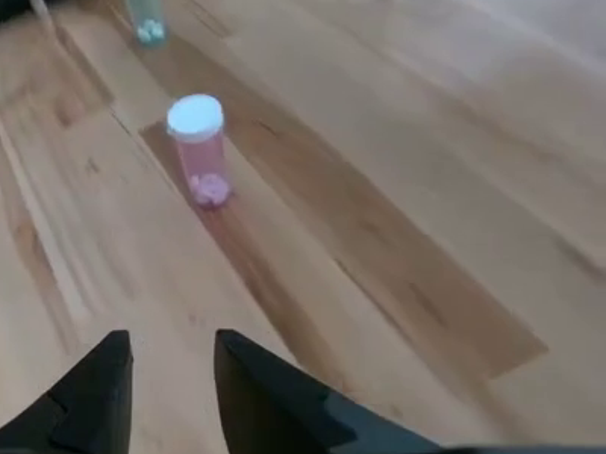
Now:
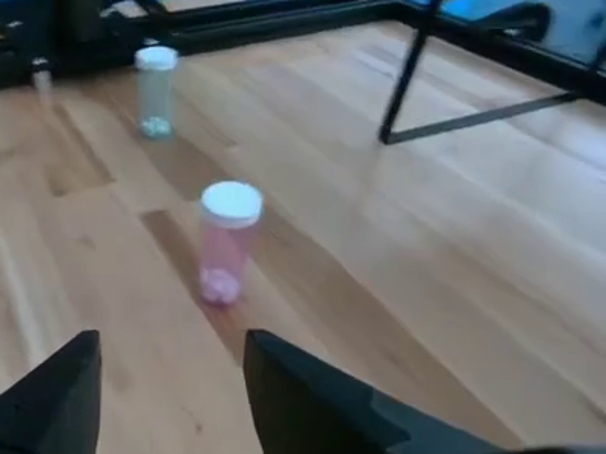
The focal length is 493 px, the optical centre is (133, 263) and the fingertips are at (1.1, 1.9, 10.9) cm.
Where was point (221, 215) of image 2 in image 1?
[187, 132]
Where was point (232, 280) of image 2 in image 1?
[221, 182]
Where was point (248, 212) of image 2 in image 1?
[212, 123]
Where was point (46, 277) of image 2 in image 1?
[63, 209]
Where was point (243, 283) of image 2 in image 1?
[232, 182]
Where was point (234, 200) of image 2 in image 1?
[198, 114]
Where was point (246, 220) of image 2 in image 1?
[210, 131]
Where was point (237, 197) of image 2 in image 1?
[201, 111]
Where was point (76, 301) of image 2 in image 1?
[91, 228]
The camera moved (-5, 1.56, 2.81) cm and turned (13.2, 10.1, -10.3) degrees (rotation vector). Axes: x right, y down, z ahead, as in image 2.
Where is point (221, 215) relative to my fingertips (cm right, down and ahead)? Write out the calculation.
Match in image 1: (187, 132)
Lens distortion: small
Corrected for the turn = (187, 132) rotated by (-13.2, -10.1, 10.3) degrees = (111, 252)
Shift in x = 111 − 221 = -110 px
Pixels from centre = 111 − 133 = -22 px
Depth = (focal length × move right − pixels from centre × move ahead) / shift = (493 × (-5) − (-22) × 2.81) / (-110) = (-2465 − (-61.82)) / (-110) = -2403.18 / (-110) = 21.8 cm
Right of the camera = (x − centre x) × depth / focal length = (221 − 133) × 21.8 / 493 = 3.9 cm
Down from the camera = (y − centre y) × depth / focal length = (215 − 263) × 21.8 / 493 = -2.1 cm
Offset = (right, down, depth) − fingertips = (3.9, -2.1, 21.8) − (1.1, 1.9, 10.9) = (2.8, -4.0, 10.9) cm
Would the fingertips close on that exact spot? no
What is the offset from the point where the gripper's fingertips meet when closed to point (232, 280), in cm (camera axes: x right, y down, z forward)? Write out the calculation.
Match in image 1: (221, 182)
Lens distortion: small
Corrected for the turn = (221, 182) rotated by (-13.2, -10.1, 10.3) degrees = (135, 305)
Shift in x = 135 − 232 = -97 px
Pixels from centre = 135 − 133 = 2 px
Depth = (focal length × move right − pixels from centre × move ahead) / shift = (493 × (-5) − 2 × 2.81) / (-97) = (-2465 − 5.62) / (-97) = -2470.62 / (-97) = 25.5 cm
Right of the camera = (x − centre x) × depth / focal length = (232 − 133) × 25.5 / 493 = 5.1 cm
Down from the camera = (y − centre y) × depth / focal length = (280 − 263) × 25.5 / 493 = 0.9 cm
Offset = (right, down, depth) − fingertips = (5.1, 0.9, 25.5) − (1.1, 1.9, 10.9) = (4.0, -1.0, 14.6) cm
Would the fingertips close on that exact spot? no
